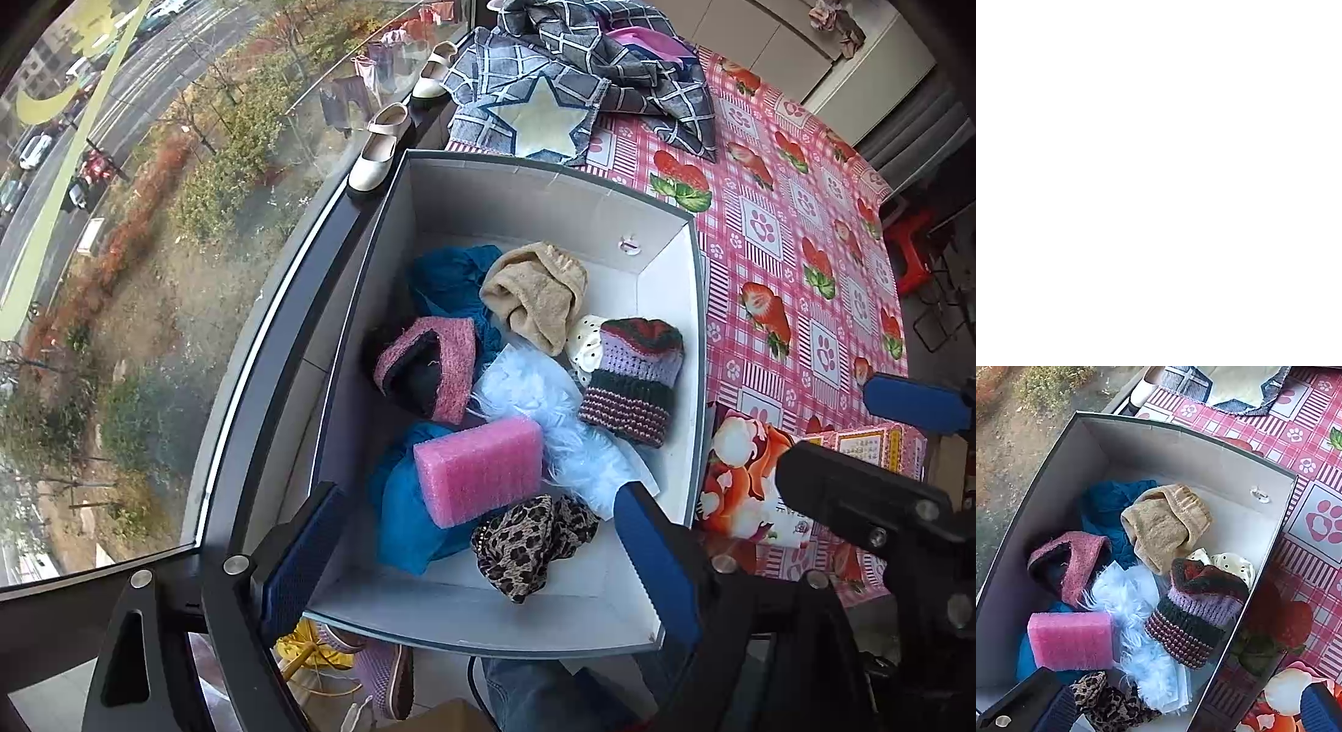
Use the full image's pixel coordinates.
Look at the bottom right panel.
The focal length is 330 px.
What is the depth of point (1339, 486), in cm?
29.7
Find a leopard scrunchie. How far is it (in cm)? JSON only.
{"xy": [1112, 710], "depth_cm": 26.0}
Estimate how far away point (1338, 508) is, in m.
0.295
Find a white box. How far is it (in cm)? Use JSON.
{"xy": [1130, 446], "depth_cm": 29.5}
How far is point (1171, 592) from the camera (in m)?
0.233
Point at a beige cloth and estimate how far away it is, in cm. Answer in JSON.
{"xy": [1168, 526], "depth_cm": 26.9}
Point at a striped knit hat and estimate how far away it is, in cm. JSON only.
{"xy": [1197, 614], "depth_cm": 22.7}
